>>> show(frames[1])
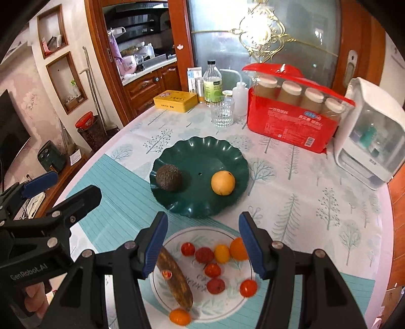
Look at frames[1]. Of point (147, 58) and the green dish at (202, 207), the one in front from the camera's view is the green dish at (202, 207).
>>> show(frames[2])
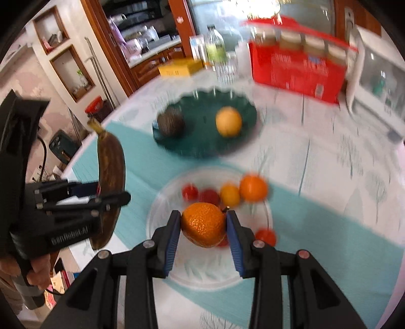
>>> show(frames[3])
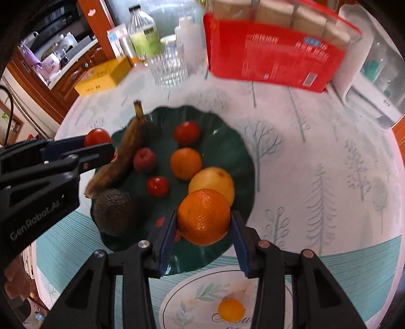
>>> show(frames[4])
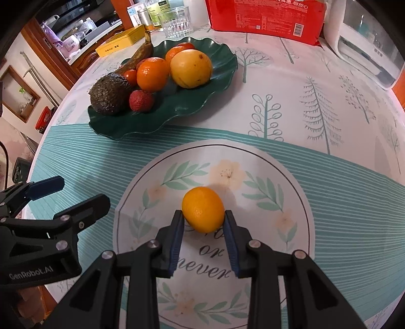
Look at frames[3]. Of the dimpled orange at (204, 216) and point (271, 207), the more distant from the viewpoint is point (271, 207).
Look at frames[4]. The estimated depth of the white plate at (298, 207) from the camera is 12.1 cm.
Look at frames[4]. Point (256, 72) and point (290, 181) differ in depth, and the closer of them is point (290, 181).
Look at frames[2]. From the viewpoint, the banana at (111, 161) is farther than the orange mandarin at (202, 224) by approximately 5.4 cm.
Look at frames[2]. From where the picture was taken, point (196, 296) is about 17.2 cm away.
